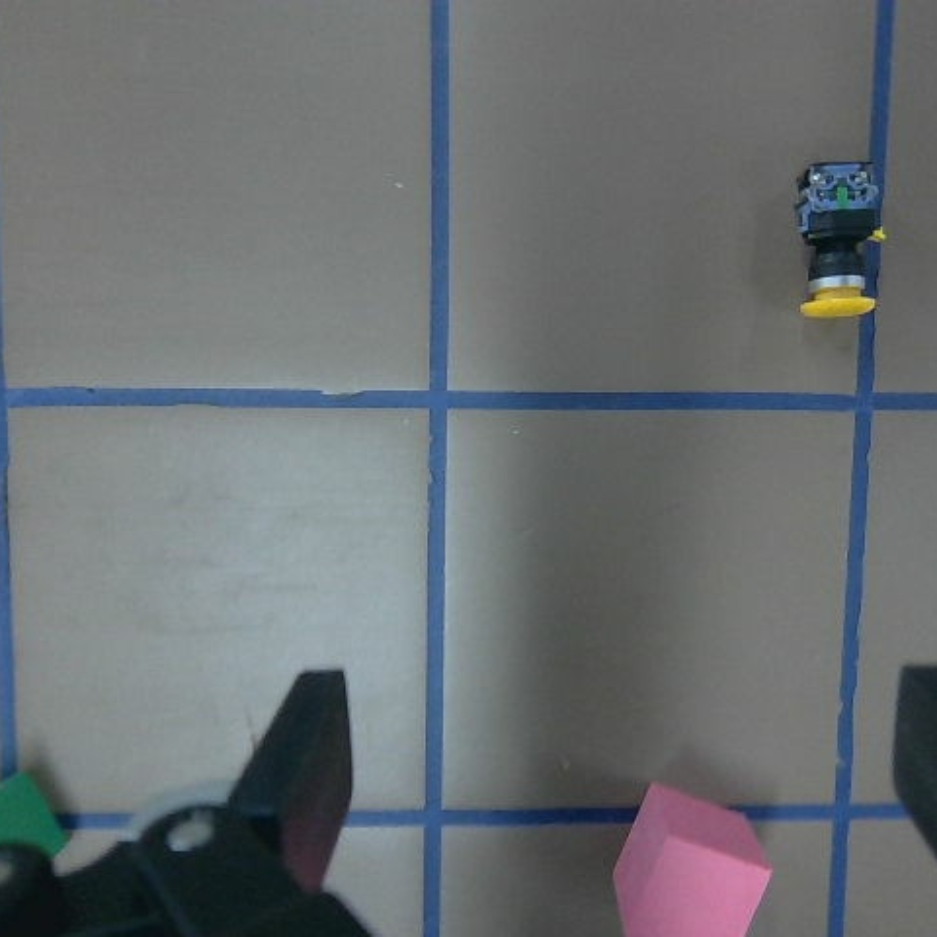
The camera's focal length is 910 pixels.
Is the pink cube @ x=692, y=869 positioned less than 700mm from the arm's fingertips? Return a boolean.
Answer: true
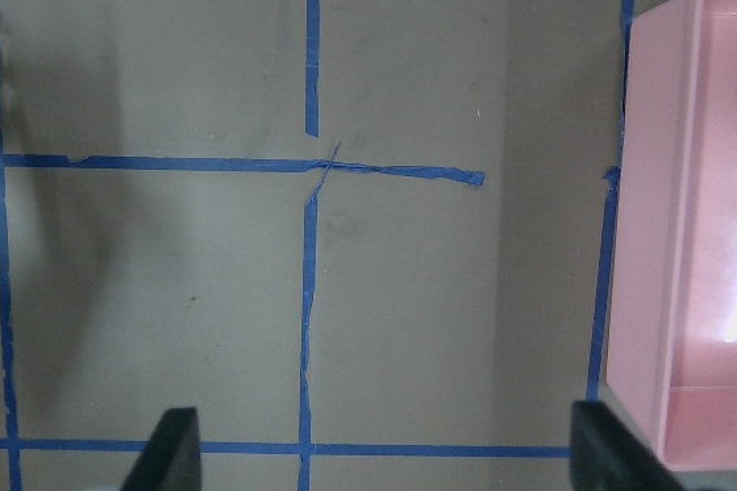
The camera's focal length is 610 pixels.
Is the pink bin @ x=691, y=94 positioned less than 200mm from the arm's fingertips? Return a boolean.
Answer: false
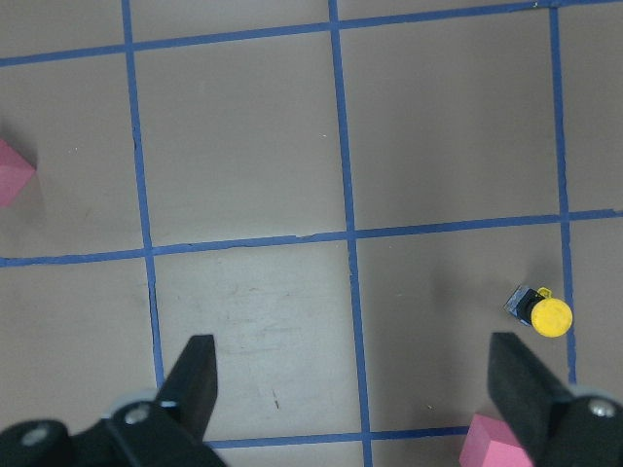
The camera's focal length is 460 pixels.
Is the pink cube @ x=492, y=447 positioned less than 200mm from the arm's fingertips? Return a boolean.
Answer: false
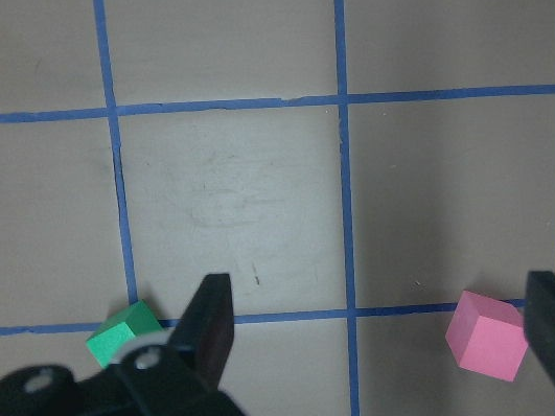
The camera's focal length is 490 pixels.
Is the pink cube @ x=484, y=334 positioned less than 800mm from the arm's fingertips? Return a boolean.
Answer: true
